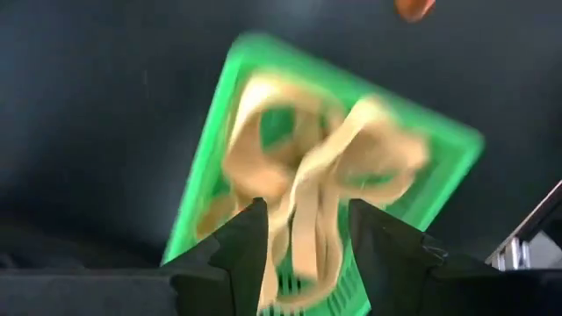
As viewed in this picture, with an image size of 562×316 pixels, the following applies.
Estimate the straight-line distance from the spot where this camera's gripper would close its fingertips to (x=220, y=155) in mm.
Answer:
46

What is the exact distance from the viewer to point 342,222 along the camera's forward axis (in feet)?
0.56

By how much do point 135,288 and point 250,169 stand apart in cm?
10.2

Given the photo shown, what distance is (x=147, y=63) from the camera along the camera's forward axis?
0.15 meters

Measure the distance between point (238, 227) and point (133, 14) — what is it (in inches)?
4.87

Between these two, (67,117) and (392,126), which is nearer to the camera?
(392,126)

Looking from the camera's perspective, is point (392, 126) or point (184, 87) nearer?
point (392, 126)

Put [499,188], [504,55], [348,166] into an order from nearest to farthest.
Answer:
[348,166]
[504,55]
[499,188]

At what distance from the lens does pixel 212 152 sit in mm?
118

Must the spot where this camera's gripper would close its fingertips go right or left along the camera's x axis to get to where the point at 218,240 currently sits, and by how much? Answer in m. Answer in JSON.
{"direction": "left", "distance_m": 0.026}

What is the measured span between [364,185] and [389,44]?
8.2 cm

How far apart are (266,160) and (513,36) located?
164mm

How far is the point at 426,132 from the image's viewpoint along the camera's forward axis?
125mm

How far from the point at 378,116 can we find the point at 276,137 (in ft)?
0.20

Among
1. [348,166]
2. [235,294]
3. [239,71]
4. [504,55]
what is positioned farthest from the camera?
[504,55]

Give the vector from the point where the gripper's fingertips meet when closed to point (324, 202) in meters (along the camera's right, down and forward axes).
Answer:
(0.012, 0.003, 0.046)

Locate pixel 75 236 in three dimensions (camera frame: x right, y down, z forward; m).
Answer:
(-0.137, 0.050, 0.184)

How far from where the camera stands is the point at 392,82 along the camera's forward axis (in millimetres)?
170

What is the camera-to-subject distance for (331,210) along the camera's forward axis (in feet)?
0.52

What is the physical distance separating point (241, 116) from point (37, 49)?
11.2 cm

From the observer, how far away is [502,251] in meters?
0.24

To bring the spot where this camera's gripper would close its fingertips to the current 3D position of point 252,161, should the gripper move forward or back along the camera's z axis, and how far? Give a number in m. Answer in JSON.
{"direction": "forward", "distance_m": 0.026}

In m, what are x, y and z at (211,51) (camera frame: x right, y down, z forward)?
(-0.038, -0.058, 0.149)

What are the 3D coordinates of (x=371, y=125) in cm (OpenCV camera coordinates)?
(3.8, -1.5, 12.2)

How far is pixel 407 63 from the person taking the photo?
0.544 feet

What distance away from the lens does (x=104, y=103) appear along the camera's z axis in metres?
0.15

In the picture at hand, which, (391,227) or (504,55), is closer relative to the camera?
(391,227)
